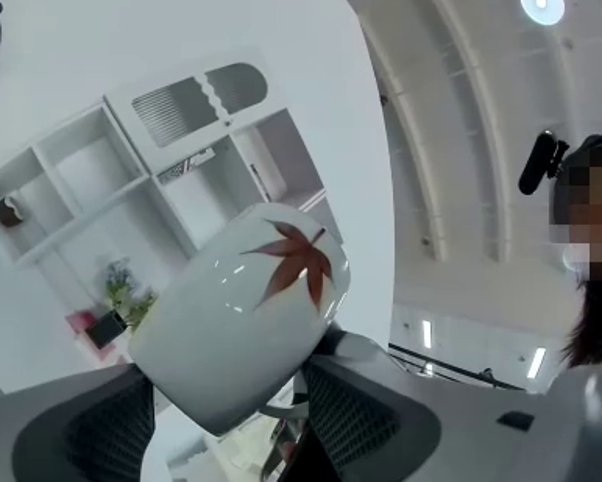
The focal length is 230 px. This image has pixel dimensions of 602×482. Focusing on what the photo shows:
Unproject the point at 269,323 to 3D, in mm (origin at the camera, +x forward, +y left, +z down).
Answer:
(78, 10, 28)

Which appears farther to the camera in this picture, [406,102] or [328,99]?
[406,102]

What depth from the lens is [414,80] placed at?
3.80 meters

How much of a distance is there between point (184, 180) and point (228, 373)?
98.3 cm

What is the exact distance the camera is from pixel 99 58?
60.0 centimetres

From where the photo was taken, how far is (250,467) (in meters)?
0.96

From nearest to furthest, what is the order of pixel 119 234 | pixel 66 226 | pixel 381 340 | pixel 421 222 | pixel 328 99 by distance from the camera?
pixel 66 226, pixel 119 234, pixel 328 99, pixel 381 340, pixel 421 222

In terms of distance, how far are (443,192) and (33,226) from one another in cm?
581.8

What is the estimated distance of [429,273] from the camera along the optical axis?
5.72 metres

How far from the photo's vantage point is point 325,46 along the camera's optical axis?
4.988ft

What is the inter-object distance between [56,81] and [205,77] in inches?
24.61

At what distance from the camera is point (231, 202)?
40.99 inches

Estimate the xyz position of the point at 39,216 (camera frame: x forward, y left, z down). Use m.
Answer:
(0.500, 0.905, -0.105)

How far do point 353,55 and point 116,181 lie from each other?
2.07 metres

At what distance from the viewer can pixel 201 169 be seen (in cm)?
93.6

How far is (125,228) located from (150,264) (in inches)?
6.97

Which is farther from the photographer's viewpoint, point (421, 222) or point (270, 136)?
point (421, 222)

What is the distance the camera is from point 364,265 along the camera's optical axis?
1780 millimetres

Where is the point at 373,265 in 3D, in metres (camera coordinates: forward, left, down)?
(1.872, -0.564, 0.189)

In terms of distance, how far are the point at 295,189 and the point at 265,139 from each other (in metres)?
0.29

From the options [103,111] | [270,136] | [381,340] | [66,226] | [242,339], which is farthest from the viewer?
[381,340]

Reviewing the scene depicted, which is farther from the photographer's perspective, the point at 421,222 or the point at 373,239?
the point at 421,222

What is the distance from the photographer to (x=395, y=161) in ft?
16.11
